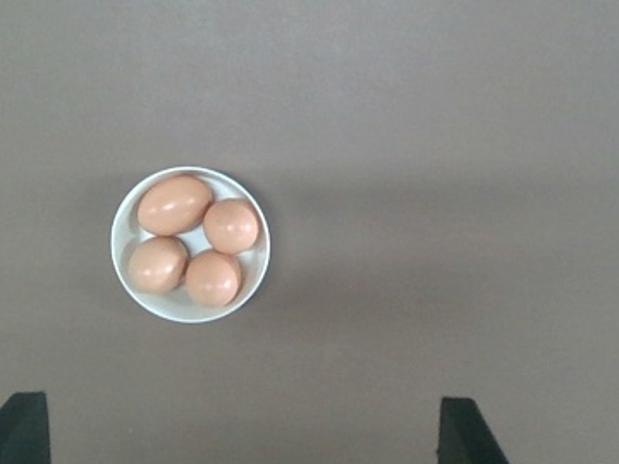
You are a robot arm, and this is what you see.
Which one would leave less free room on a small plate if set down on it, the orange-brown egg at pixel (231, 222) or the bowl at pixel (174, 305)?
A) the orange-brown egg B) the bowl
B
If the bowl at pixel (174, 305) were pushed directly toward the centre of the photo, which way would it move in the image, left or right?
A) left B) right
B
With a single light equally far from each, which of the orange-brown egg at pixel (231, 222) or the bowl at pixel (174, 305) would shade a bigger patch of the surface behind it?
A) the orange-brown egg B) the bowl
B
